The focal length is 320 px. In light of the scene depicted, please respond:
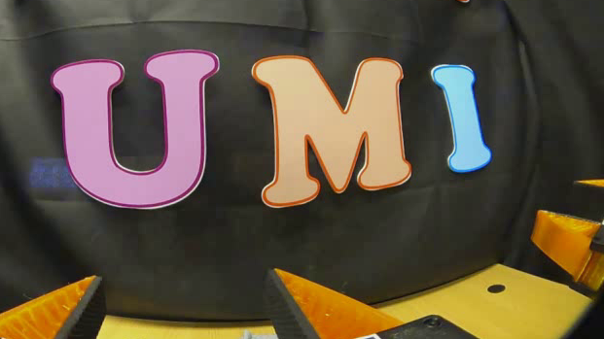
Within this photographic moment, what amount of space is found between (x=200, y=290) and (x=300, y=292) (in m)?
0.511

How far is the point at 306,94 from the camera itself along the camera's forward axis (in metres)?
0.558

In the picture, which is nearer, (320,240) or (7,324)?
(7,324)

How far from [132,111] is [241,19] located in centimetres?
29.5

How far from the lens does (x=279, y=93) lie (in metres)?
0.540

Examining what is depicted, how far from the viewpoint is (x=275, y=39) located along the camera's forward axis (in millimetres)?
556

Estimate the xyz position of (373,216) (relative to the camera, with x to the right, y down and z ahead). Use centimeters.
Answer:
(15.0, 10.7, 62.4)

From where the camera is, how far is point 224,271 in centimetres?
55.9

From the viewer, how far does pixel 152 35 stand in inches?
18.91

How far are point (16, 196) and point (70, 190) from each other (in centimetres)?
12.9

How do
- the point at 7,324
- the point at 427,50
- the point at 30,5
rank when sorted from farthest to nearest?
the point at 427,50, the point at 30,5, the point at 7,324

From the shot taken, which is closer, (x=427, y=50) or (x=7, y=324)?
(x=7, y=324)

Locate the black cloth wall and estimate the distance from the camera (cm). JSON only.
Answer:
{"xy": [0, 103], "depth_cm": 37.5}

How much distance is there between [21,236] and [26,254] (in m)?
0.048

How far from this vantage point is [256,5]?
0.544 metres

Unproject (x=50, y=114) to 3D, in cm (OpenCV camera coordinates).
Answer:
(-45.8, -11.2, 42.7)

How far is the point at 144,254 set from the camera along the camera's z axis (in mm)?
512

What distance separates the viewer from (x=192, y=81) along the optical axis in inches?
18.58
